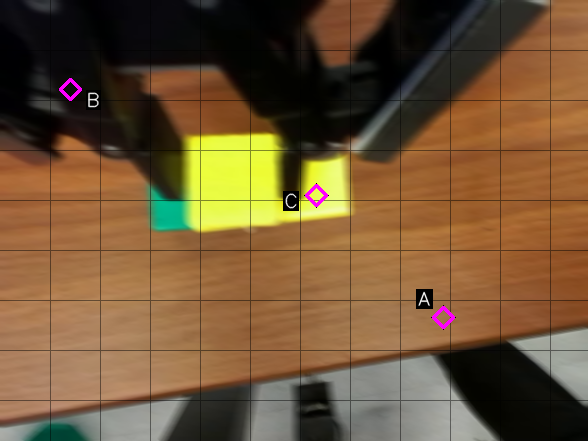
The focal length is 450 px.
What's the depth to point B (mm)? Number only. 92
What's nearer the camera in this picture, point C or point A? point C
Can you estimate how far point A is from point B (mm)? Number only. 199
